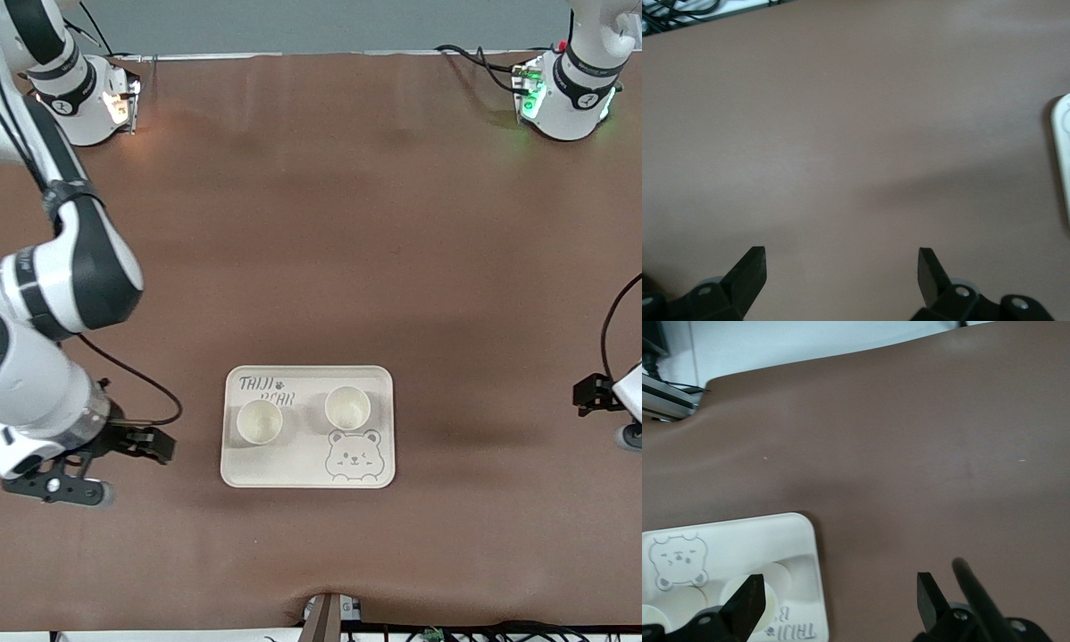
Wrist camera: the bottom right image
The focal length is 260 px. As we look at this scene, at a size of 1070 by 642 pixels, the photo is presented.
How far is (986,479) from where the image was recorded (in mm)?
372

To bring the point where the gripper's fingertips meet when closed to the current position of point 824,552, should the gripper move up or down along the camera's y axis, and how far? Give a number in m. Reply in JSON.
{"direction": "down", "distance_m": 0.048}

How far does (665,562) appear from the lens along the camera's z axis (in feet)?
1.394

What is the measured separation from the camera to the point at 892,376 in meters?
0.385

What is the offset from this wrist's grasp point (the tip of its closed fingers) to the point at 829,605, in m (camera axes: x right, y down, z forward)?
(-0.033, 0.131, 0.235)

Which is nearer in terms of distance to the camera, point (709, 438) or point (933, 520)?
point (933, 520)

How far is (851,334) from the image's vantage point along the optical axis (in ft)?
1.285

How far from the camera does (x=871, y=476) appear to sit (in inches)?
15.35

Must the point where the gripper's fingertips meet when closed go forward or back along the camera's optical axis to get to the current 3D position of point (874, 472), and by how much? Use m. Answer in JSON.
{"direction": "forward", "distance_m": 0.225}

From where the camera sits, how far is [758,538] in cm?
40.7

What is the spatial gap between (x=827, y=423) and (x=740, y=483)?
169 mm

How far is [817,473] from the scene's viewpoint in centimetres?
39.9

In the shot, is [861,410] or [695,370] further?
[695,370]

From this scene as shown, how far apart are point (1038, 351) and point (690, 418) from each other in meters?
0.538

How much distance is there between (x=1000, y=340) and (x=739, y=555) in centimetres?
51.0

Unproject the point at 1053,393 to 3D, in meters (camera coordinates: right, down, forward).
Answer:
(0.276, -0.126, 0.361)

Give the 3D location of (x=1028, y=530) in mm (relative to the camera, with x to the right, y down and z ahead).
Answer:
(244, 68, 367)

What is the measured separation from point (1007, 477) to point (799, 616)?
1.229 feet

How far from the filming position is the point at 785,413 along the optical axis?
1.322 feet

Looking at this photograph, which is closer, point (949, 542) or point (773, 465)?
point (949, 542)

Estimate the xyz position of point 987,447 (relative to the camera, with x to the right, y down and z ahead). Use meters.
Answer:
(0.187, -0.050, 0.371)

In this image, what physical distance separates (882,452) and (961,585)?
0.897ft

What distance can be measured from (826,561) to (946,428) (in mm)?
270

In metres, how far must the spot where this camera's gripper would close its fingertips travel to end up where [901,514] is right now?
0.235

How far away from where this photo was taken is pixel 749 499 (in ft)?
1.348
